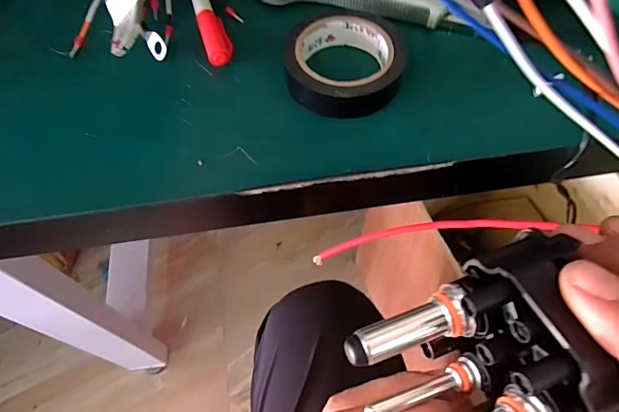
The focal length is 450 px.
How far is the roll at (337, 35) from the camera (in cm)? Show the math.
Edge pixels: (283, 62), (406, 62)
Real size ≈ 6.8 cm
Size in pixels = 406 - 283 = 123 px
Distance = focal length × real size / size in pixels = 450 × 6.8 / 123 = 24.9 cm
